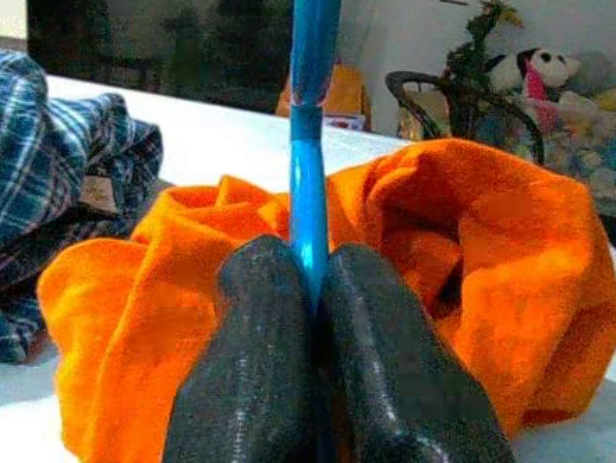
**Tell me how far into the scene point (374, 453) sits, measured from the camera.**
Roughly 6.1 cm

**What's the distance from my viewpoint to point (308, 370)?**
Roughly 6.6 cm

**Depth order question: does point (3, 276) come after point (268, 410) going away from the camera?**
Yes

**Depth estimate for point (474, 381), please.**
Roughly 6.8 cm

**What's the distance between point (91, 446) and point (268, 410)?**
Roughly 10.5 cm

